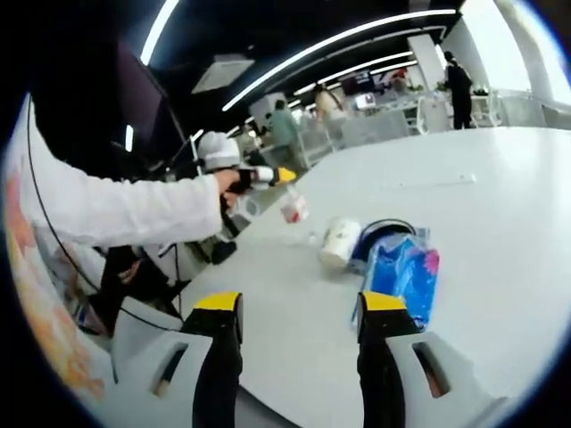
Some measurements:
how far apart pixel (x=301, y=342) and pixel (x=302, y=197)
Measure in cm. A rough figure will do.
30 cm
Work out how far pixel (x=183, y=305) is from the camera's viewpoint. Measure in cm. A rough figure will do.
40 cm
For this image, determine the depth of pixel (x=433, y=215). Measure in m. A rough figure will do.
0.33 m
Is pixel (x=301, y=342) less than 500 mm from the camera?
Yep
